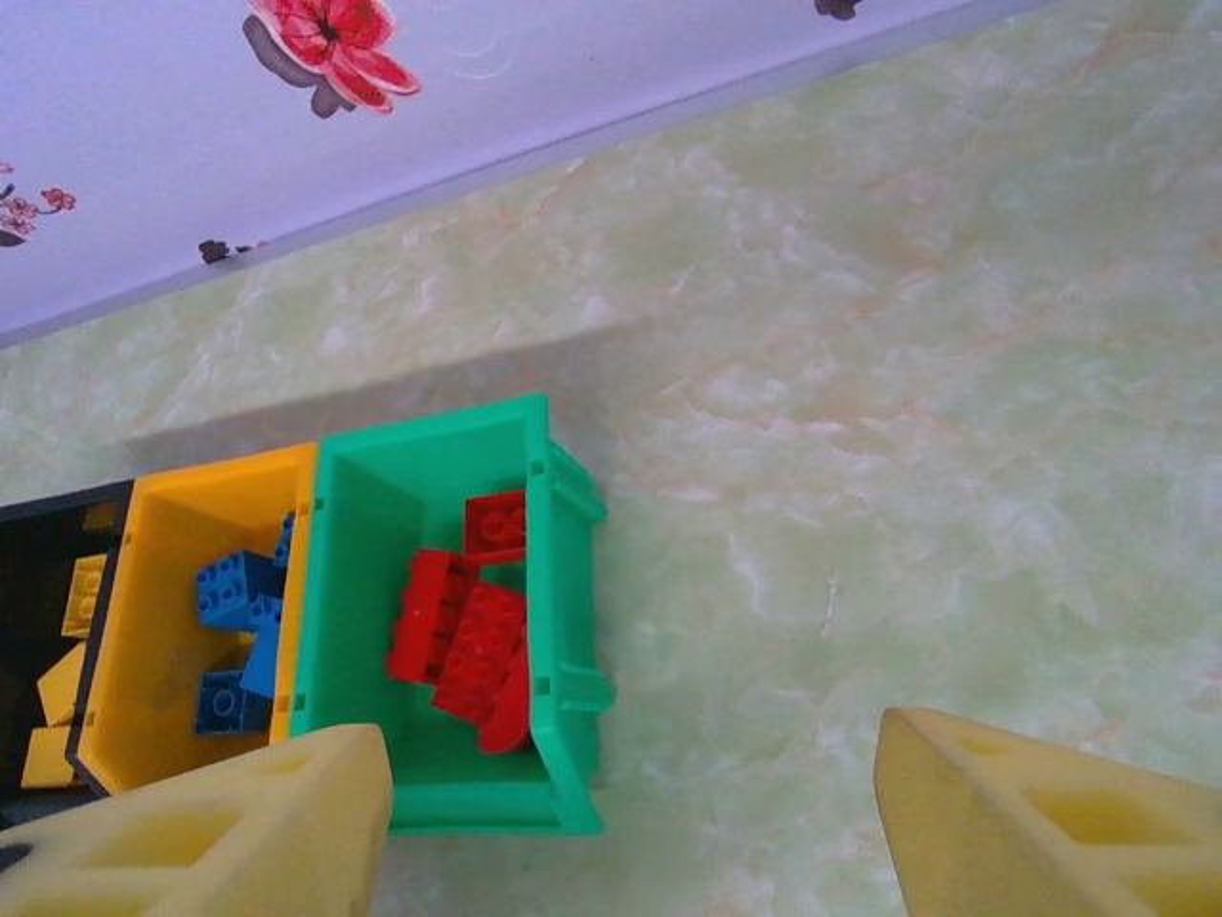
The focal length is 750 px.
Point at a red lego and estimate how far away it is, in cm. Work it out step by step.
Position in the image: (493, 533)
Edges: (494, 495), (494, 562)
Size in pixels = 562 - 495 = 67 px
Real size ≈ 3.5 cm
Distance = focal length · real size / size in pixels = 750 · 3.5 / 67 = 39.2 cm
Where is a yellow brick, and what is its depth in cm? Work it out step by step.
Position in the image: (58, 686)
Edges: (49, 725), (64, 656)
Size in pixels = √((64 - 49)² + (725 - 656)²) = 71 px
Real size ≈ 3.8 cm
Distance = focal length · real size / size in pixels = 750 · 3.8 / 71 = 40.1 cm
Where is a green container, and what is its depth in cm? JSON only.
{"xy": [396, 482], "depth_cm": 39.1}
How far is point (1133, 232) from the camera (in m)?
0.340
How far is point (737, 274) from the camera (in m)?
0.404
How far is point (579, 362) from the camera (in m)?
0.420
